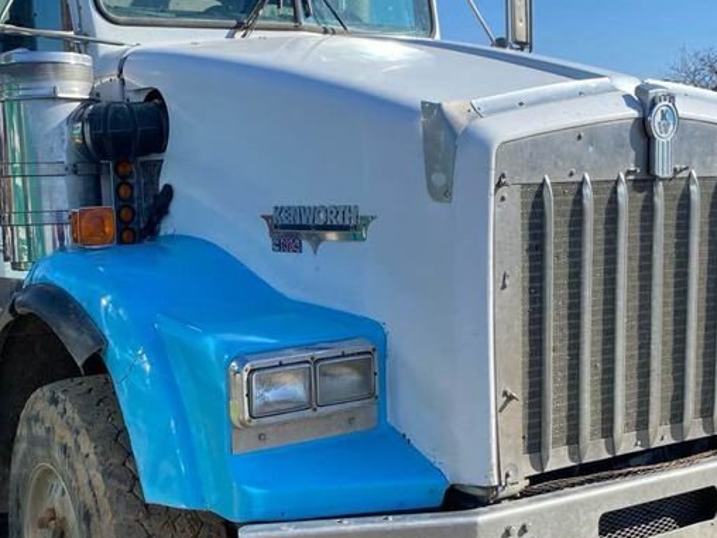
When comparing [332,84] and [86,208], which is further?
[86,208]

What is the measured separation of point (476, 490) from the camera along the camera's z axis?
283 centimetres

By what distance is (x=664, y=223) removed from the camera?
3148 mm

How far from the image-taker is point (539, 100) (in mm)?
2980

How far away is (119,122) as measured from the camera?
382cm

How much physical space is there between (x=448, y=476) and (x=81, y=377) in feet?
4.10

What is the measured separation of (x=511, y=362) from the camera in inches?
111

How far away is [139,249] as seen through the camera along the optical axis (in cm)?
365

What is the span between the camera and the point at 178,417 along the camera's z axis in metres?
2.85

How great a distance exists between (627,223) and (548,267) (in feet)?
1.01

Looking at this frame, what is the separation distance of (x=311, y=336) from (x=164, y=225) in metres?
1.12

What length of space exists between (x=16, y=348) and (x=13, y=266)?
1.62ft

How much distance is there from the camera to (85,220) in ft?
12.4

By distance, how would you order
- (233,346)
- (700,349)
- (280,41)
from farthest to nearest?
1. (280,41)
2. (700,349)
3. (233,346)

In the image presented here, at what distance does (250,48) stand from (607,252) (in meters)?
1.49

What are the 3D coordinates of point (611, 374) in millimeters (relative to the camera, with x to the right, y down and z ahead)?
(694, 292, 3067)

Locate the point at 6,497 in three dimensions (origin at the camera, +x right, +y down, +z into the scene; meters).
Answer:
(-1.41, 0.92, 4.33)

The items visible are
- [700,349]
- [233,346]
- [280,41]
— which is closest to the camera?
[233,346]

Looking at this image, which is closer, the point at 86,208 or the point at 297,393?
the point at 297,393

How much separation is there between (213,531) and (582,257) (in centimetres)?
127

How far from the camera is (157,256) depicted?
3523mm

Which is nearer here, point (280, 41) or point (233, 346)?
point (233, 346)

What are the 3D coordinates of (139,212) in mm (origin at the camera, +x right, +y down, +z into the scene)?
(-792, -204, 3930)
